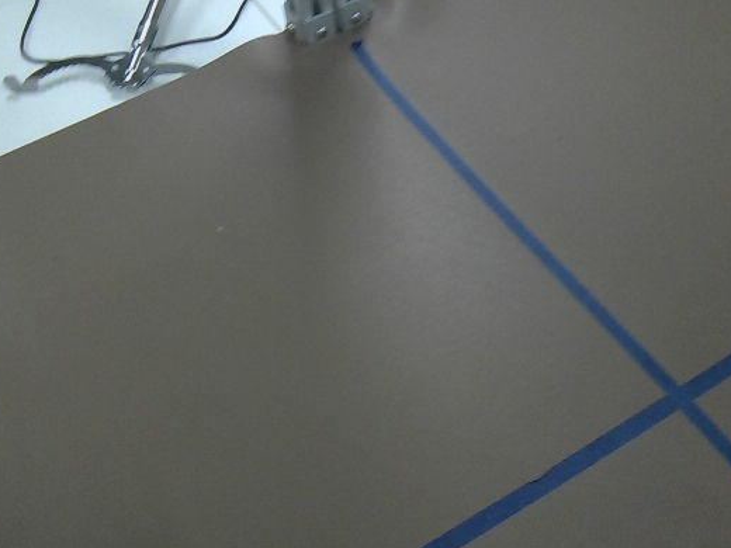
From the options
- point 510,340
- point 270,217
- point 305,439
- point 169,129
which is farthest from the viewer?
point 169,129

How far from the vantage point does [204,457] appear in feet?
1.205

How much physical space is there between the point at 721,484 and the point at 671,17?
38.6 cm

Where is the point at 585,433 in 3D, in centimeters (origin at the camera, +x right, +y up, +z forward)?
(12.1, -8.8, 36.5)

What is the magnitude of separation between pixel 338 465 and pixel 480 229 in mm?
184

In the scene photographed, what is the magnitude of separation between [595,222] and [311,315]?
0.199 metres

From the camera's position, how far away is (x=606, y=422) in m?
0.368

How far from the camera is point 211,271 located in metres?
0.436

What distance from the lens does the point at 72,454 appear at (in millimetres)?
372

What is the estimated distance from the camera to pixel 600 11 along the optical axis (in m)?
0.558

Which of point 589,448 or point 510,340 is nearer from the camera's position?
point 589,448

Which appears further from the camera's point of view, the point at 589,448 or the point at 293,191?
the point at 293,191

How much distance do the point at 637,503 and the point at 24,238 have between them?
1.408 ft

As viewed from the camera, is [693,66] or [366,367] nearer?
[366,367]

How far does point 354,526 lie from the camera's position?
13.53 inches

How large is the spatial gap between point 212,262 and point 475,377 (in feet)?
0.624

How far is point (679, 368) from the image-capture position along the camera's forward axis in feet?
1.258

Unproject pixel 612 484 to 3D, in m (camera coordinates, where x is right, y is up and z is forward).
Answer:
(0.131, -0.112, 0.350)

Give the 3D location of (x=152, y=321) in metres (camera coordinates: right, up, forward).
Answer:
(-0.138, -0.031, 0.417)

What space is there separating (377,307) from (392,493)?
0.383 ft

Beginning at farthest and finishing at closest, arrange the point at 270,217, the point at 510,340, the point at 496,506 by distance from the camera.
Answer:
the point at 270,217 > the point at 510,340 > the point at 496,506

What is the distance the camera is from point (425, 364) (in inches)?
15.42

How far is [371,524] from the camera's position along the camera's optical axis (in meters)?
0.344
